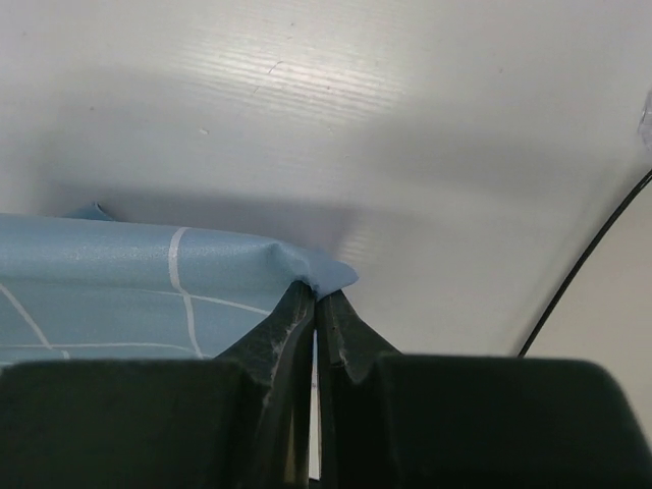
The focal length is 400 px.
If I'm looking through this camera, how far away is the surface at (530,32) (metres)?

0.255 m

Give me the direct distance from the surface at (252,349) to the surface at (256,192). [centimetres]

23.3 cm

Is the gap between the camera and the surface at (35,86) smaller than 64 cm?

yes

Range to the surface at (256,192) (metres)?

0.306 m

